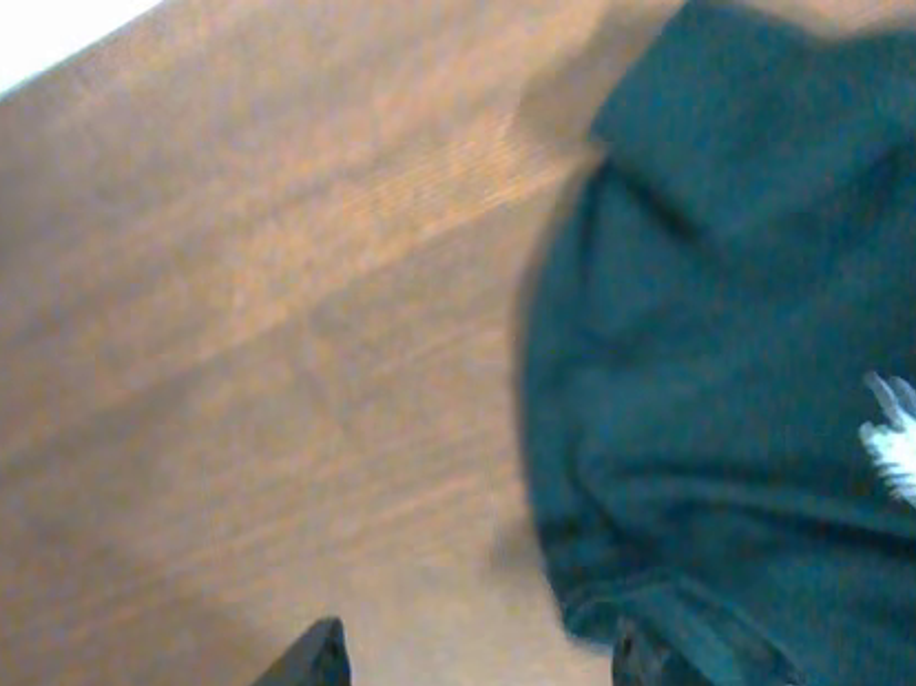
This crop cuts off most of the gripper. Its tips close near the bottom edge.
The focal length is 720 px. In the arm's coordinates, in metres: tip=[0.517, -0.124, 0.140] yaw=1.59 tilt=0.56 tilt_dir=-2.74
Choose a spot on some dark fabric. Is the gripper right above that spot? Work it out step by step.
Dark fabric: pixel (890, 202)
Where the gripper would land: (586, 529)
Offset right in the image ≈ 0.093 m
Offset up in the image ≈ 0.102 m
Image right, in the arm's axes = (cos(yaw), sin(yaw)) = (cos(1.59), sin(1.59)) = (-0.019, 1.000)
Image up, in the arm's axes = (-sin(yaw), cos(yaw)) = (-1.000, -0.019)
Move = offset right × image right + offset up × image up = 0.093 × (-0.019, 1.000) + 0.102 × (-1.000, -0.019) = (-0.104, 0.091) m
Target = tip + move = (0.517, -0.124) + (-0.104, 0.091) = (0.413, -0.033) m
Length of the move = √((-0.104)² + 0.091²) = 0.138 m
Lined up (within 0.02 m)? 0.138 ≥ 0.02, so no
